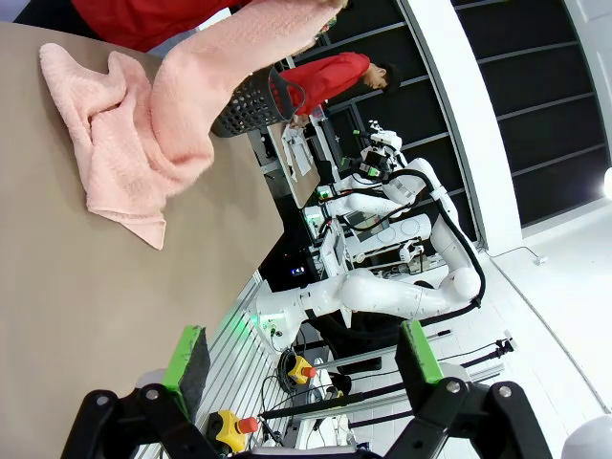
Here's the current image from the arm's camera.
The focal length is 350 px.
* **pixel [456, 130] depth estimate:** 3.7 m.
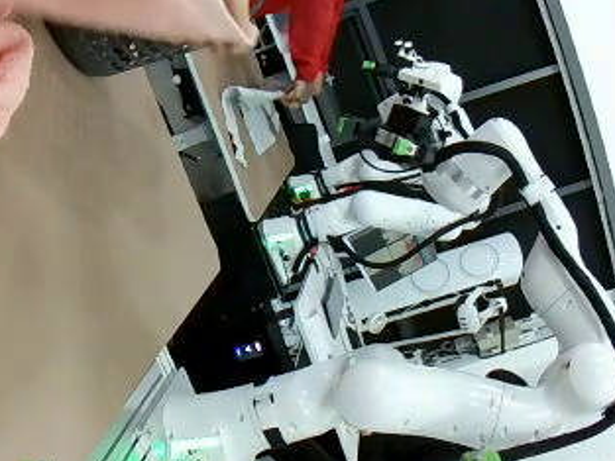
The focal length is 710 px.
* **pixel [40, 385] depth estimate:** 0.6 m.
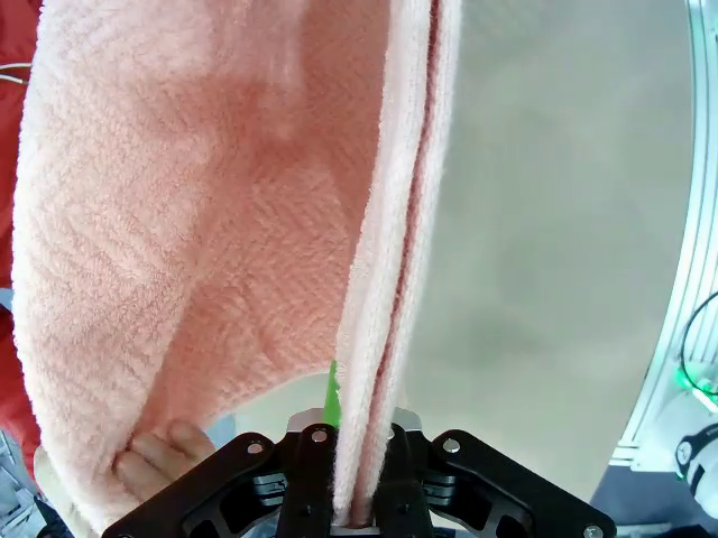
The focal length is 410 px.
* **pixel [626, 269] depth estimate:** 0.4 m.
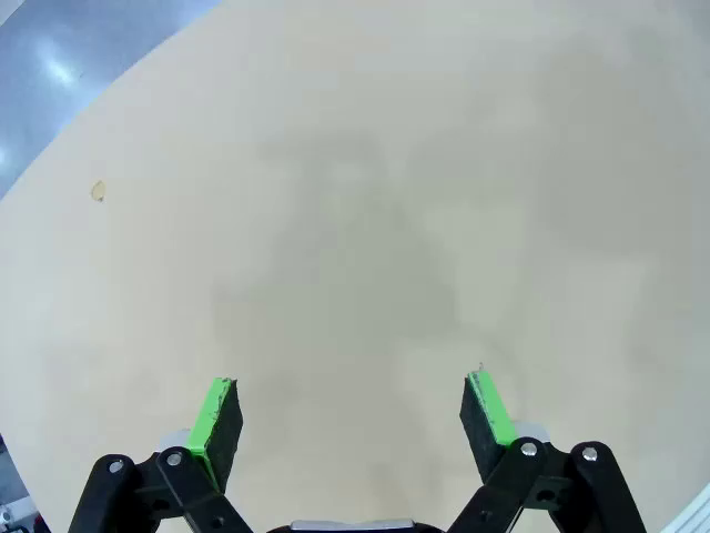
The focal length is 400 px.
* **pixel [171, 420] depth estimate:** 0.3 m.
